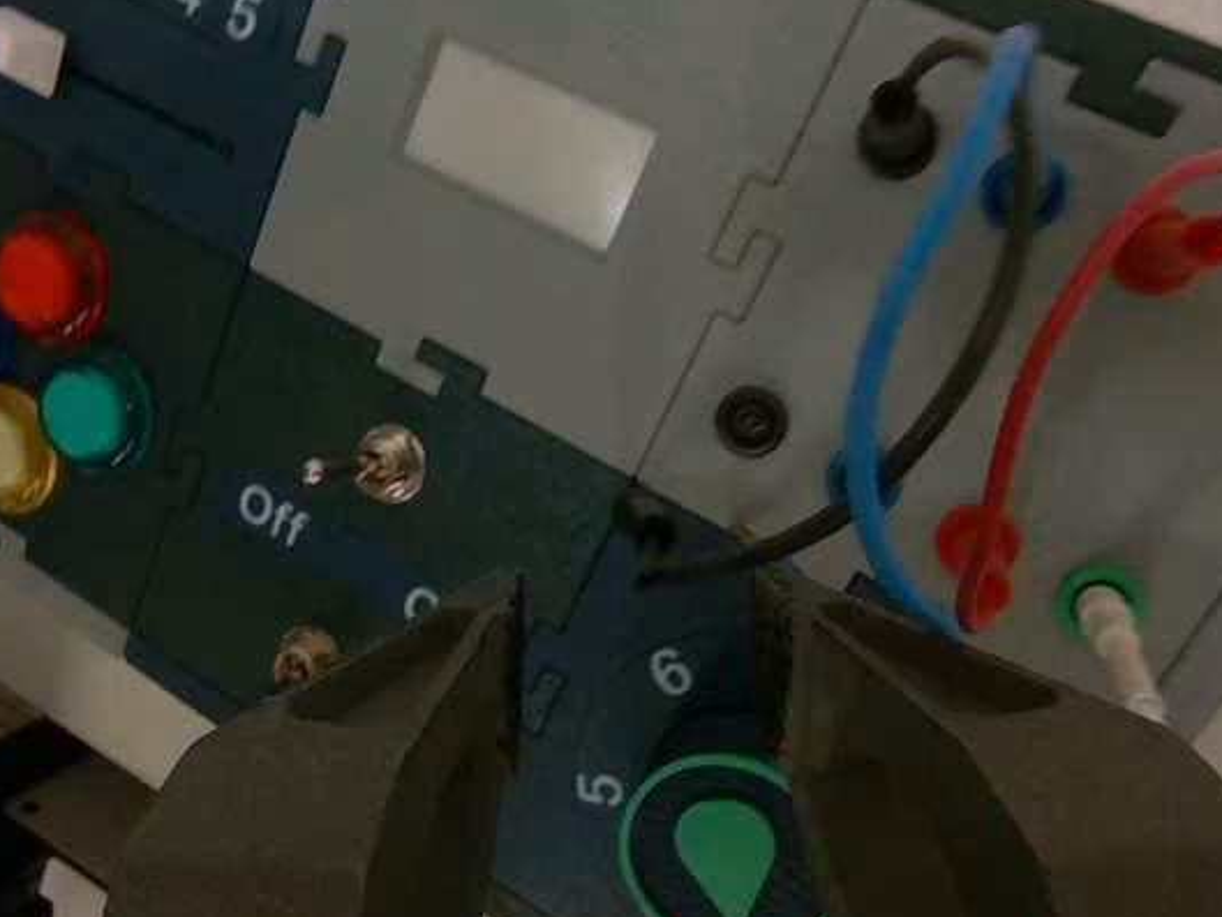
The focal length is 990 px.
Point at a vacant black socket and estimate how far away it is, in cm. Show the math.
Pixel: (751, 421)
Opposite edges: (725, 394), (778, 446)
Size in the image = sqrt((778 - 725)**2 + (446 - 394)**2) = 74 px
Physical size ~ 1.4 cm
Depth = focal length * physical size / size in the image = 990 * 1.4 / 74 = 18.7 cm
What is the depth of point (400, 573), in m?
0.221
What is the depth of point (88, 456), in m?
0.235
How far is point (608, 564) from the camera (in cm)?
20.4
